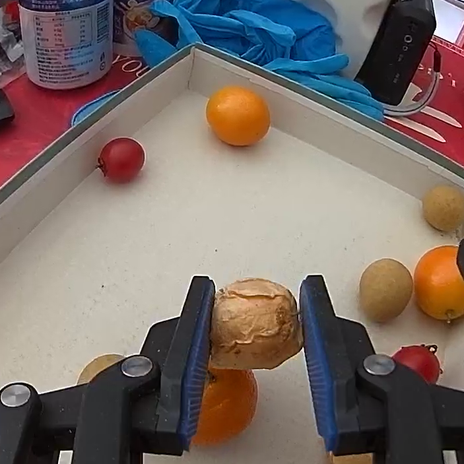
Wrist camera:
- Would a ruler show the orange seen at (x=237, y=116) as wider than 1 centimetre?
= Yes.
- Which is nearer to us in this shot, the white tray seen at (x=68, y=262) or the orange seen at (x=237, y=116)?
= white tray
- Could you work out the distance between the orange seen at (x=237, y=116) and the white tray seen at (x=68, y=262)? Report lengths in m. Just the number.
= 0.115
